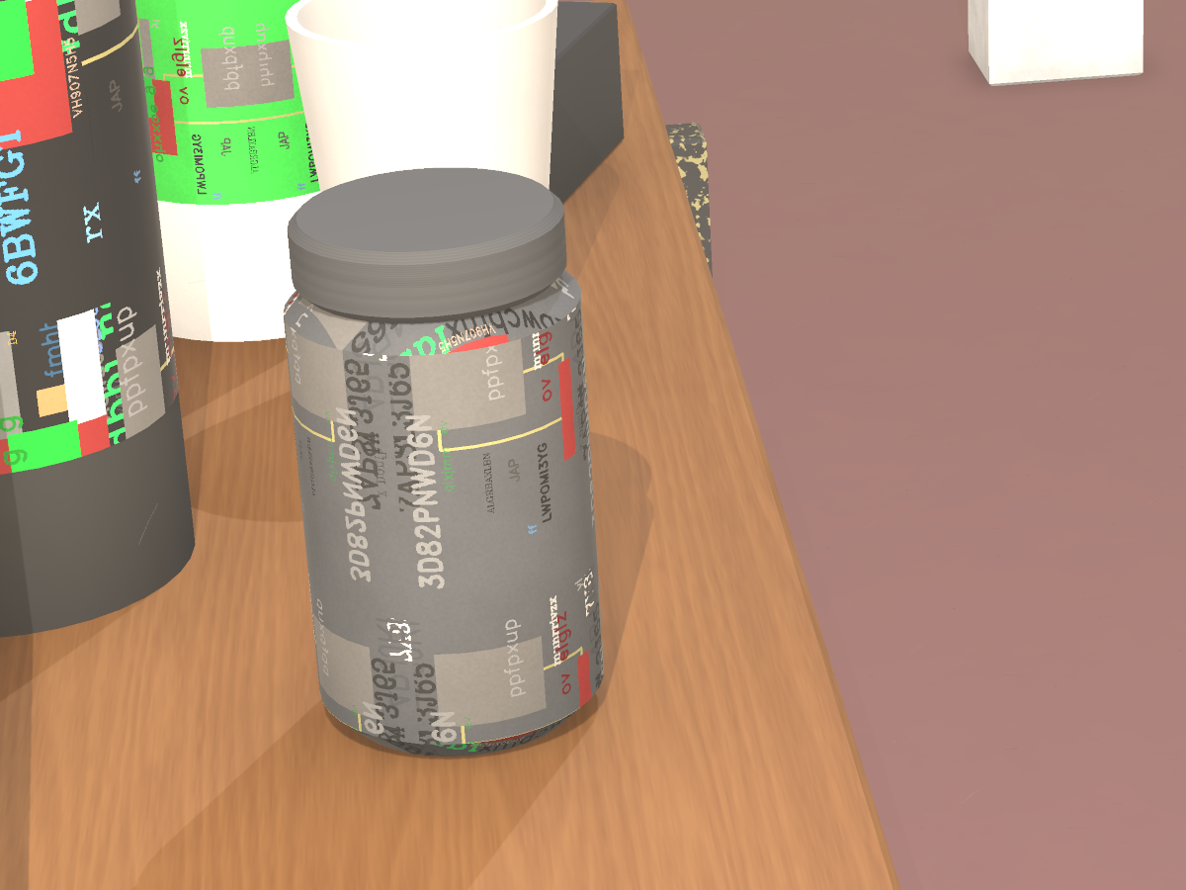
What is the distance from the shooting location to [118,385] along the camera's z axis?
776 millimetres

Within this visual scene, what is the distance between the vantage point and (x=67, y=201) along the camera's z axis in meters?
0.753

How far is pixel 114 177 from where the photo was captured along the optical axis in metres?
0.763

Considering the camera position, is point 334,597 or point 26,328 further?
point 26,328

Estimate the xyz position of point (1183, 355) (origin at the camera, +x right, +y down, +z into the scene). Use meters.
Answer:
(0.530, -0.080, 3.080)

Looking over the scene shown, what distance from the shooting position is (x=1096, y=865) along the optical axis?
88.95 inches

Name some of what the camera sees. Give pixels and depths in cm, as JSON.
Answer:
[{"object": "jar", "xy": [444, 459], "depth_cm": 68.3}]

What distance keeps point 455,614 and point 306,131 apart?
26.8 cm

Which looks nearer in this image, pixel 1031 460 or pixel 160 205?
pixel 160 205

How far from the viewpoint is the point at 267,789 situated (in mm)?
707

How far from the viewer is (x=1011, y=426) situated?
9.682ft

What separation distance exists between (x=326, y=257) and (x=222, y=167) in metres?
0.259

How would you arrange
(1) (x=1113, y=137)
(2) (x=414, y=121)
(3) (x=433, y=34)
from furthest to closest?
(1) (x=1113, y=137), (3) (x=433, y=34), (2) (x=414, y=121)

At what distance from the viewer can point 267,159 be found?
0.929 metres

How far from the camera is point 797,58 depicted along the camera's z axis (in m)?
4.001

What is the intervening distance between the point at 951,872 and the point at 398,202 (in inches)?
63.80

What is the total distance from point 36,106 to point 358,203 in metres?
0.086

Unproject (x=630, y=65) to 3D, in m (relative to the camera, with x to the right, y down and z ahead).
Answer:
(0.013, -0.130, 1.173)
